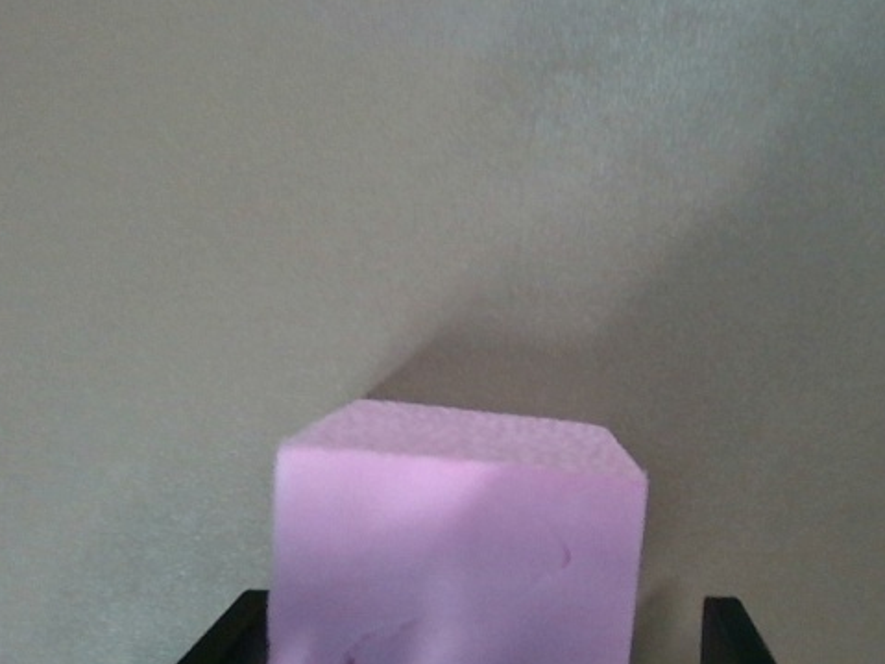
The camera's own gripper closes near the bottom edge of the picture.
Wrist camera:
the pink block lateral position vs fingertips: 0.3 centimetres to the left
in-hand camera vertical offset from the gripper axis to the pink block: 3.7 centimetres up
